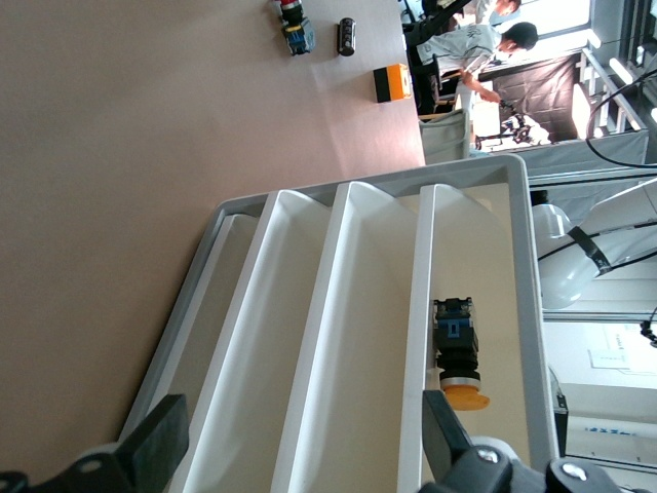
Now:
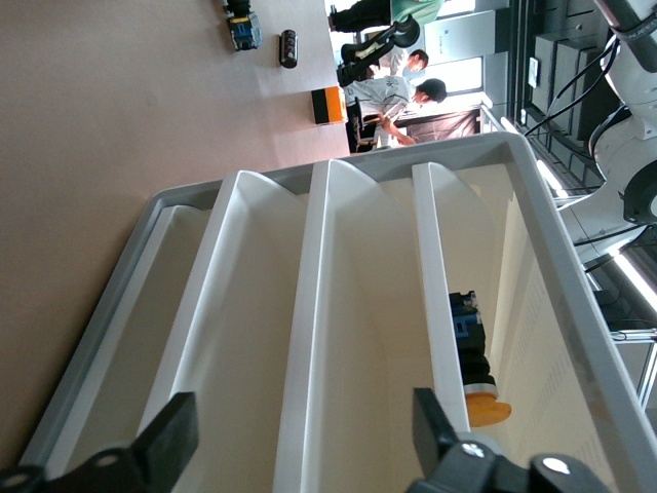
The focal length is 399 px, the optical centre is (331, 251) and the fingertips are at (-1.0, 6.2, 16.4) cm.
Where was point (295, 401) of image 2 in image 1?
[300, 393]
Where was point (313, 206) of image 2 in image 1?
[332, 226]
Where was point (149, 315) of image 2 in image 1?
[212, 308]
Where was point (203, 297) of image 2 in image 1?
[247, 299]
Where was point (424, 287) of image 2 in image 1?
[411, 298]
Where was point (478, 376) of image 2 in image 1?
[465, 371]
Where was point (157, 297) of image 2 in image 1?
[219, 292]
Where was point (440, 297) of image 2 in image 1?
[421, 308]
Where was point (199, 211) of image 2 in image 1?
[253, 218]
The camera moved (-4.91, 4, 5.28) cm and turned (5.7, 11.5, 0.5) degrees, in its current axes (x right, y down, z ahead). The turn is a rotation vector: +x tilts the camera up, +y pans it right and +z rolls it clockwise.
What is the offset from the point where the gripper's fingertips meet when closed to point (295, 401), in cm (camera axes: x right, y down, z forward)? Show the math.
Match in image 1: (300, 393)
Lens distortion: small
Corrected for the turn = (300, 393) rotated by (-5.7, -11.5, -0.5) degrees = (215, 447)
Shift in x = 215 - 295 = -80 px
Pixels from centre = 215 - 331 = -116 px
Depth = (focal length * move right - pixels from centre * move ahead) / shift = (399 * (-4.91) - (-116) * 5.28) / (-80) = (-1959.09 - (-612.48)) / (-80) = -1346.61 / (-80) = 16.8 cm
Right of the camera = (x - centre x) * depth / focal length = (295 - 331) * 16.8 / 399 = -1.5 cm
Down from the camera = (y - centre y) * depth / focal length = (401 - 251) * 16.8 / 399 = 6.3 cm
From the fingertips = (right, down, depth) - fingertips = (-1.5, 6.3, 16.8) - (-1.0, 6.2, 16.4) = (-0.5, 0.1, 0.4) cm
Would the fingertips close on that exact spot? yes
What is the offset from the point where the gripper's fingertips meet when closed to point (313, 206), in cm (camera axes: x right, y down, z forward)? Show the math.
Match in image 1: (332, 226)
Lens distortion: small
Corrected for the turn = (332, 226) rotated by (-5.7, -11.5, -0.5) degrees = (251, 266)
Shift in x = 251 - 313 = -62 px
Pixels from centre = 251 - 331 = -80 px
Depth = (focal length * move right - pixels from centre * move ahead) / shift = (399 * (-4.91) - (-80) * 5.28) / (-62) = (-1959.09 - (-422.4)) / (-62) = -1536.69 / (-62) = 24.8 cm
Right of the camera = (x - centre x) * depth / focal length = (313 - 331) * 24.8 / 399 = -1.1 cm
Down from the camera = (y - centre y) * depth / focal length = (206 - 251) * 24.8 / 399 = -2.8 cm
From the fingertips = (right, down, depth) - fingertips = (-1.1, -2.8, 24.8) - (-1.0, 6.2, 16.4) = (-0.1, -9.0, 8.4) cm
Would the fingertips close on that exact spot? no
